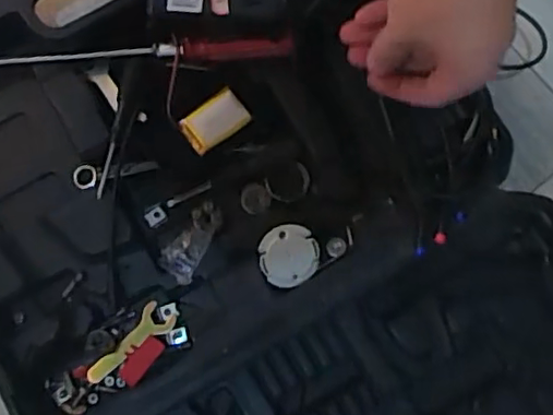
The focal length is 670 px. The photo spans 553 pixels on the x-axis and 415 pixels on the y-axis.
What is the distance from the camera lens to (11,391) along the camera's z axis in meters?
0.466

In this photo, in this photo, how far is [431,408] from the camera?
1.632 ft

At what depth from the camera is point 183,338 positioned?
0.512 metres

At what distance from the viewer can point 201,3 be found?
49.3 cm

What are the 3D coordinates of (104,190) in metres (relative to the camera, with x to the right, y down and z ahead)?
(-0.131, -0.013, 0.503)

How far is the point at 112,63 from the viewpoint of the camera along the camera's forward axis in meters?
0.543

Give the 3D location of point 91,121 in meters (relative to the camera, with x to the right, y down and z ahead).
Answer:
(-0.148, -0.068, 0.528)

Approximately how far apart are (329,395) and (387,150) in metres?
0.195

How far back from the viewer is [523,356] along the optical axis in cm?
51.2

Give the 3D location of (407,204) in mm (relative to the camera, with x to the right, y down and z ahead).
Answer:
(103, -2, 532)

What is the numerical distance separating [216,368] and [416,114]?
249mm

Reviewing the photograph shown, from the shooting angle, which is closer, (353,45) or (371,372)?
(353,45)

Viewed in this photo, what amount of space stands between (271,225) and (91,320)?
0.515 feet

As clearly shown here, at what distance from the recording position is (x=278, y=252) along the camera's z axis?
511 millimetres

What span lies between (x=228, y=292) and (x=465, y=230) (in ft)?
0.627

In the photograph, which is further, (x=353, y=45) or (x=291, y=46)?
(x=291, y=46)

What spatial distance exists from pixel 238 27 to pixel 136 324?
240 millimetres

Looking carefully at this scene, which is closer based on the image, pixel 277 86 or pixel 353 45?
pixel 353 45

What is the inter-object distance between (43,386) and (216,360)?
134 mm

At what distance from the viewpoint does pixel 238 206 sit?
1.720 ft

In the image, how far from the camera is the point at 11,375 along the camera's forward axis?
1.562ft
